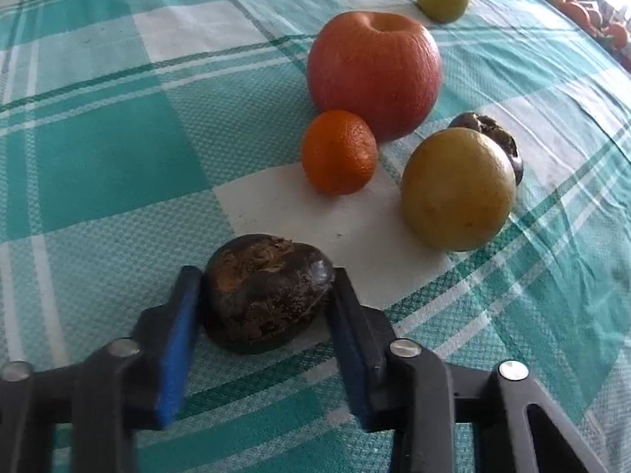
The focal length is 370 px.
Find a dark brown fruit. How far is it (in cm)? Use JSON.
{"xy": [269, 292], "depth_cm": 10.1}
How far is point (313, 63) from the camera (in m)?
0.163
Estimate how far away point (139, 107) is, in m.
0.181
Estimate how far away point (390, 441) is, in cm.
9.3
